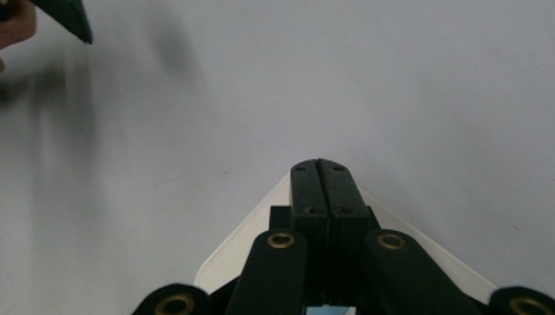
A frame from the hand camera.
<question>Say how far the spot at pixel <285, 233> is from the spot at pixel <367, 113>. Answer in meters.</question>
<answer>0.114</answer>
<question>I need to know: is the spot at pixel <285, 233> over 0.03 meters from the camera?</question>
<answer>Yes.</answer>
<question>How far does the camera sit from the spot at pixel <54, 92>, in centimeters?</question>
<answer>24.4</answer>
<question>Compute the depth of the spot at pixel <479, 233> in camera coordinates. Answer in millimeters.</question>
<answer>130</answer>
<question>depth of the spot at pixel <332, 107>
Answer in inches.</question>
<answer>6.9</answer>
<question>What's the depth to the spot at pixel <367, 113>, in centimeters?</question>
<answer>16.9</answer>
